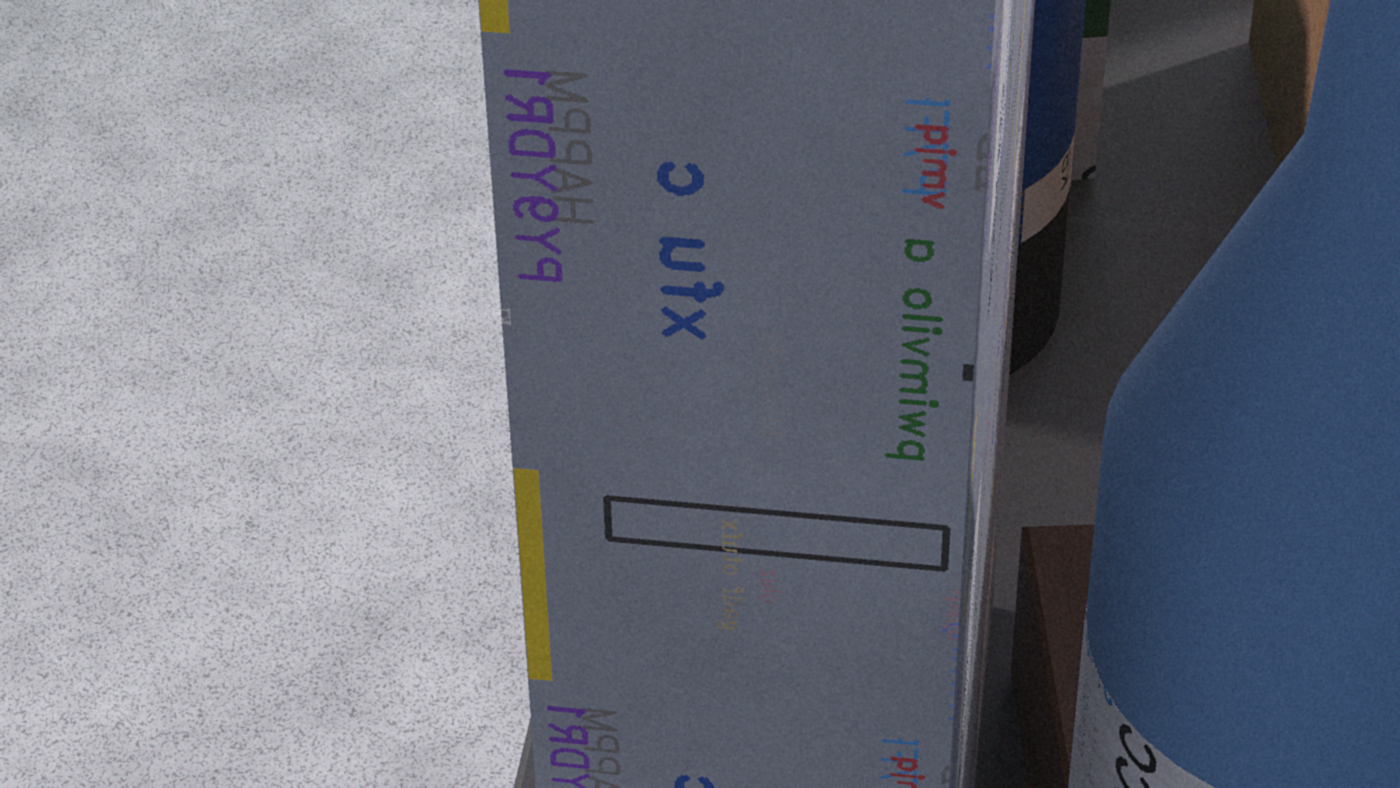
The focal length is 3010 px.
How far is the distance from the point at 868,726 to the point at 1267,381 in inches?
2.83

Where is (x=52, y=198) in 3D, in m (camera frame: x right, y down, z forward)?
(-0.428, -0.129, 1.991)

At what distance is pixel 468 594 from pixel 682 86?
1.368 meters

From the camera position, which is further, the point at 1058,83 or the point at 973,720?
the point at 1058,83

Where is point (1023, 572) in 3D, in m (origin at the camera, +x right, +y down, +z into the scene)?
(0.067, 0.037, 0.620)

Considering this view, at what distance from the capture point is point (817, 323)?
36.7 centimetres

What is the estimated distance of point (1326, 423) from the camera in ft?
1.279

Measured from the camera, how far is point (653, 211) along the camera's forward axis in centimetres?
36.0

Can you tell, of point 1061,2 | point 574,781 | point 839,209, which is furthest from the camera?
point 1061,2

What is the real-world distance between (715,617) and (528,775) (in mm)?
235

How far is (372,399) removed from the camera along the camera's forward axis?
1831 millimetres

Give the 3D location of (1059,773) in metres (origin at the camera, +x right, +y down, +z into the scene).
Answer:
(0.069, 0.072, 0.575)

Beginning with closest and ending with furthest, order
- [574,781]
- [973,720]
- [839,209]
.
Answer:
[839,209]
[574,781]
[973,720]

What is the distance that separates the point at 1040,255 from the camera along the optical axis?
709mm

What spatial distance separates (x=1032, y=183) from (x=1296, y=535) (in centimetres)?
30.3

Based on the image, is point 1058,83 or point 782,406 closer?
point 782,406

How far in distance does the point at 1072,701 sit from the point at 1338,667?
0.603 feet

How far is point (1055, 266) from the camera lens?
72.1 centimetres

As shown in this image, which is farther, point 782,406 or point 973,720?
point 973,720

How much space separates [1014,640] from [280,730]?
1.035 meters

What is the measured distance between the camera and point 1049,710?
23.08 inches

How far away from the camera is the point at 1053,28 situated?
66.6 cm

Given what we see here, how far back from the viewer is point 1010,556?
677mm
